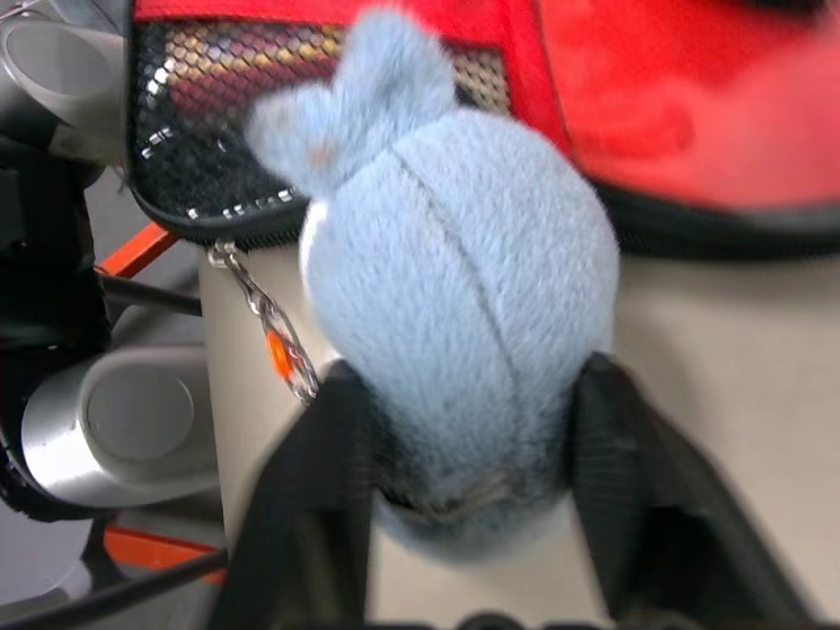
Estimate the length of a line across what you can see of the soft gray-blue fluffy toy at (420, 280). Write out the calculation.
Physical size ≈ 5.1 cm
Edge pixels: (315, 319), (606, 212)
Apparent size = sqrt((606 - 315)^2 + (319 - 212)^2) = 310 px
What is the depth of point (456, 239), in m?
0.074
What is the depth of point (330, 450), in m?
0.067
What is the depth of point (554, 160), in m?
0.083
